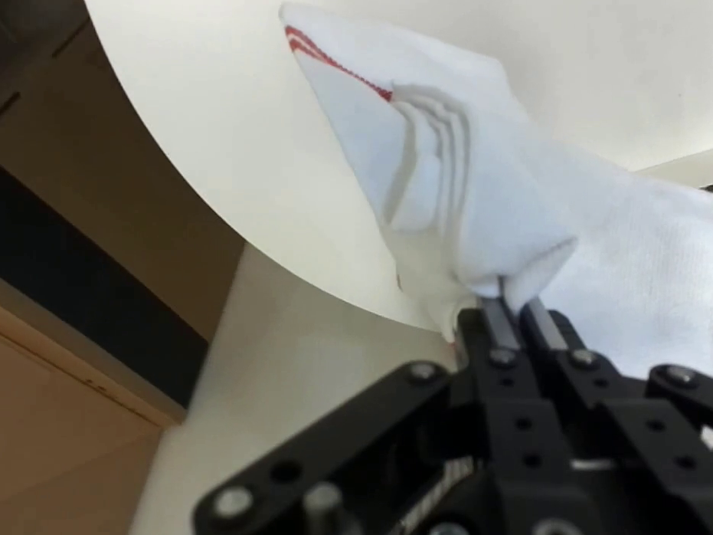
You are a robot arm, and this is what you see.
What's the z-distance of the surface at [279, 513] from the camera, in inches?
Approximately 3.4 inches.
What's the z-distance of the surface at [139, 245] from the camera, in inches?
Approximately 45.3 inches.
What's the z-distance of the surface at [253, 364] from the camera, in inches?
Approximately 50.2 inches.
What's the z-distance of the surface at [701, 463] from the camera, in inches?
Approximately 3.3 inches.
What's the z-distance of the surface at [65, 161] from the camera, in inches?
Approximately 40.0 inches.
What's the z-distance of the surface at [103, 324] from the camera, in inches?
Approximately 40.8 inches.
